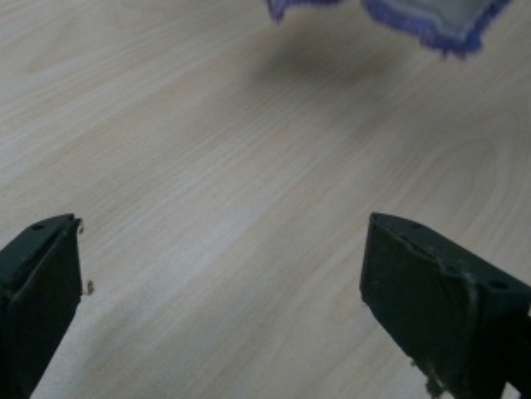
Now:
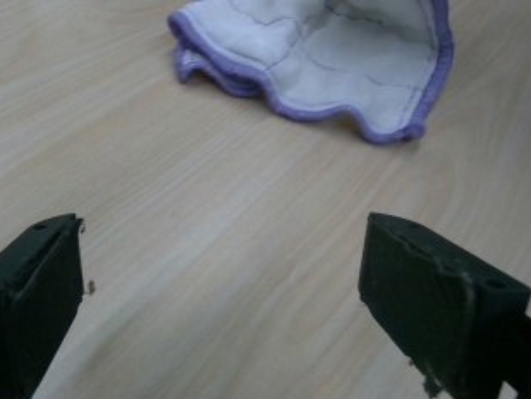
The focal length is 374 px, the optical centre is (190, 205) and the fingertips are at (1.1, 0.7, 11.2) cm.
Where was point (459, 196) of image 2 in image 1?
[503, 186]
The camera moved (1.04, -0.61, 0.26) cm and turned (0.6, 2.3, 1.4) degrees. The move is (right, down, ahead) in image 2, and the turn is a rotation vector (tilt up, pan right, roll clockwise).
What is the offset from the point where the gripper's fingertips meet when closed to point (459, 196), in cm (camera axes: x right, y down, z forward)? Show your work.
Same point in image 1: (503, 186)
Lens distortion: small
Without the rotation = (503, 186) rotated by (-0.6, -2.3, -1.4) degrees = (478, 183)
Parallax in x = 478 - 459 = 19 px
Pixels from centre = 478 - 190 = 288 px
Depth = (focal length · move right - pixels from centre · move ahead) / parallax = (374 · 1.04 - 288 · 0.26) / 19 = (388.96 - 74.88) / 19 = 314.08 / 19 = 16.5 cm
Right of the camera = (x - centre x) · depth / focal length = (459 - 190) · 16.5 / 374 = 11.9 cm
Down from the camera = (y - centre y) · depth / focal length = (196 - 205) · 16.5 / 374 = -0.4 cm
Offset = (right, down, depth) - fingertips = (11.9, -0.4, 16.5) - (1.1, 0.7, 11.2) = (10.8, -1.1, 5.3) cm
Between the fingers? no
